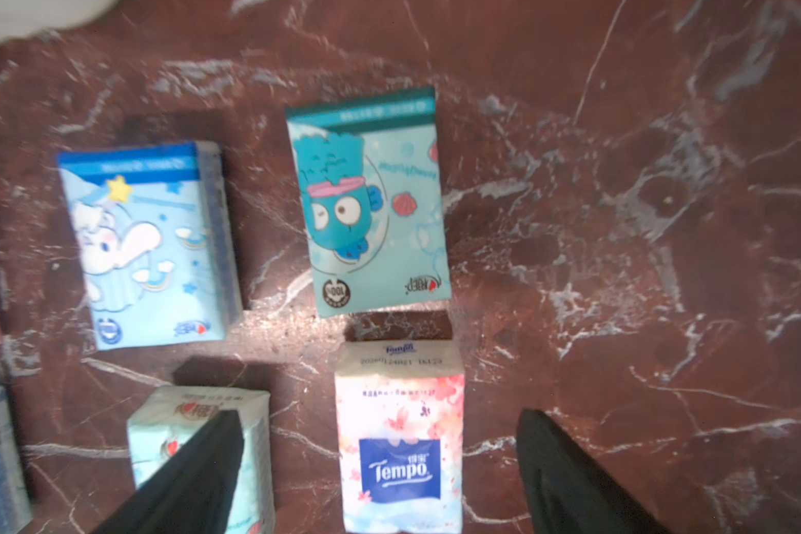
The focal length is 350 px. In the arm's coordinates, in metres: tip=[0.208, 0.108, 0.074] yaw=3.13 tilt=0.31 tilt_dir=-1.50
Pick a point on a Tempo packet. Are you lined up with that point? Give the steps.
Tempo packet: at (399, 460)
Going straight down, the gripper lands at: (384, 322)
Error right in the picture: about 0.008 m
Error up in the picture: about -0.045 m
Picture right, in the arm's axes = (cos(yaw), sin(yaw)) = (cos(3.13), sin(3.13)) = (-1.000, 0.012)
Picture up, in the arm's axes = (-sin(yaw), cos(yaw)) = (-0.012, -1.000)
Move = error right * picture right + error up * picture up = 0.008 * (-1.000, 0.012) + (-0.045) * (-0.012, -1.000) = (-0.007, 0.045) m
Goal = tip + move = (0.208, 0.108) + (-0.007, 0.045) = (0.201, 0.153) m
Length of the move = sqrt((-0.007)^2 + 0.045^2) = 0.046 m
Lined up (within 0.02 m)? 0.046 >= 0.02, so no
